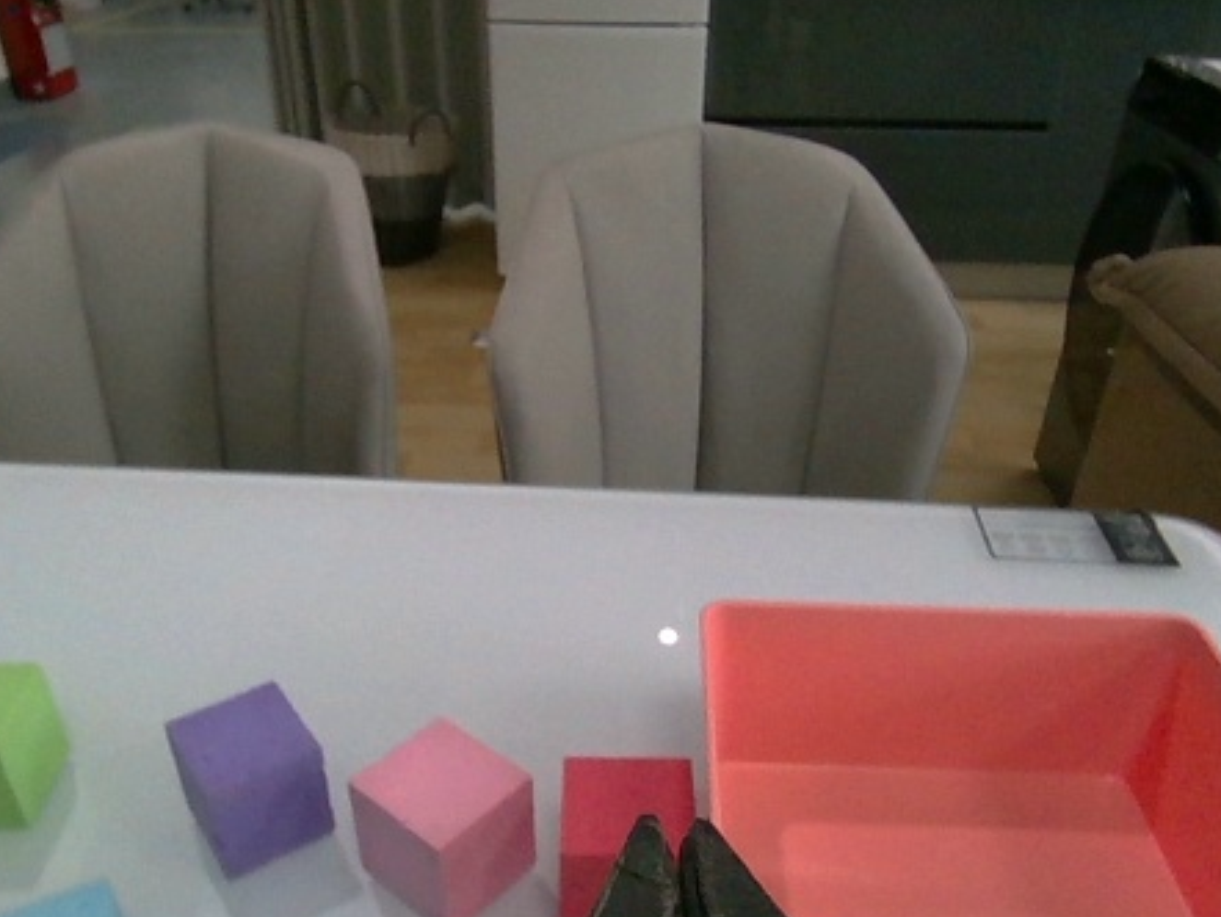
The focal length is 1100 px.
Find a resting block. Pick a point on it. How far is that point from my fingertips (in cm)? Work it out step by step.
Where the fingertips would meet: pixel (670, 856), depth ≈ 10.0 cm
Resting block: pixel (247, 755), depth ≈ 51.8 cm
Forward = object depth - fingertip depth = 51.8 - 10.0 = 41.8 cm
Right of the fingertips ≈ -16.7 cm
Down from the fingertips ≈ 4.6 cm
Distance = √(forward² + right² + down²) = √(41.8² + (-16.7)² + 4.6²) = 45.2 cm
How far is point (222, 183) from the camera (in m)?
1.067
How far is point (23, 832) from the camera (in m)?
0.558
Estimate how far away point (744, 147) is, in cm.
103.7
